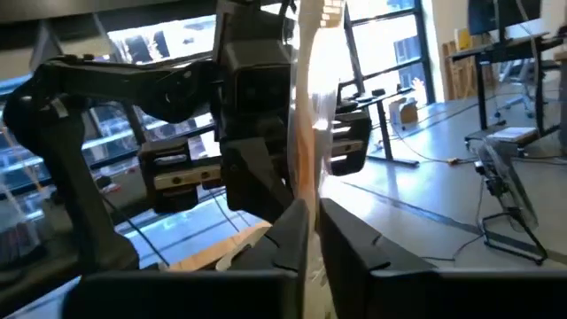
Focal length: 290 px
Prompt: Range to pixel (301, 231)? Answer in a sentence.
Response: Pixel (301, 231) appears at a camera distance of 0.08 m.

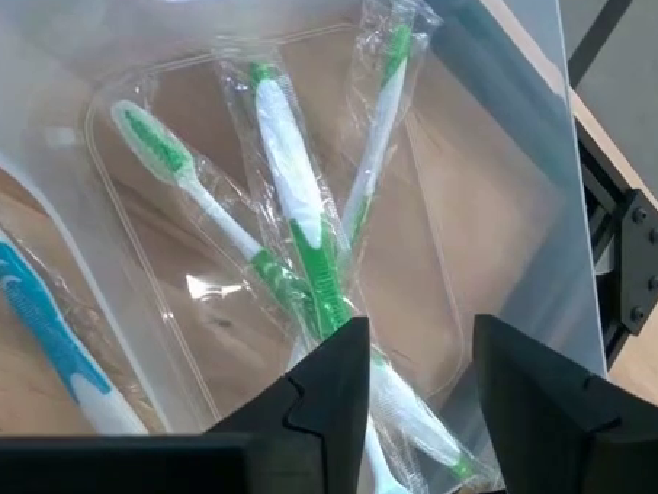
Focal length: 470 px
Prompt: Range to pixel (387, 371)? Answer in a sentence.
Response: Pixel (387, 371) appears at a camera distance of 0.17 m.

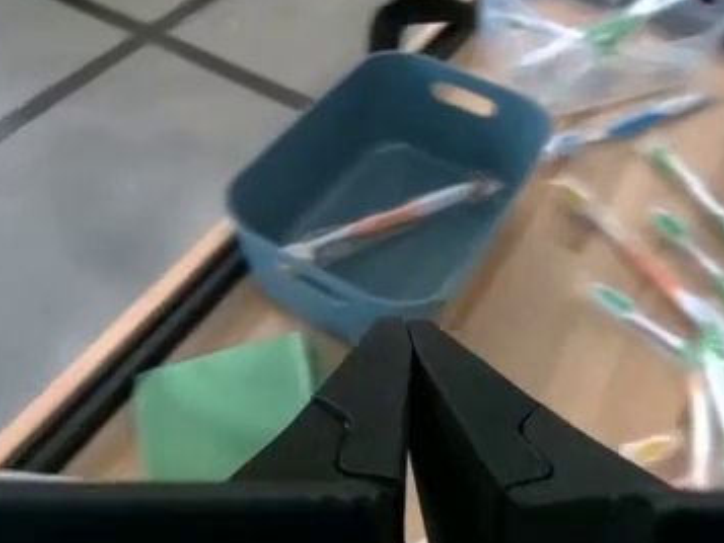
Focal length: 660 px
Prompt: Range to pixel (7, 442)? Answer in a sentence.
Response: Pixel (7, 442) appears at a camera distance of 0.34 m.

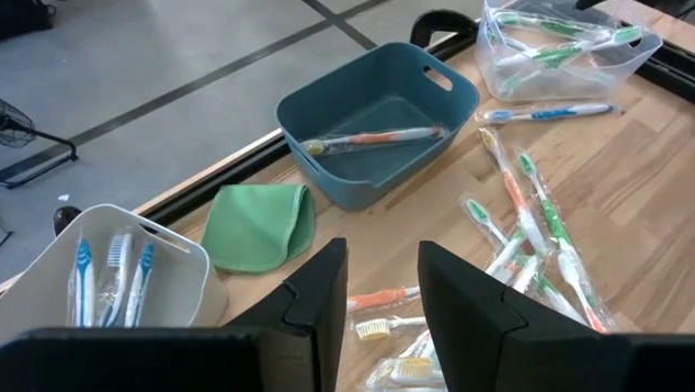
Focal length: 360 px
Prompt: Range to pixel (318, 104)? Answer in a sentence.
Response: Pixel (318, 104) appears at a camera distance of 0.42 m.

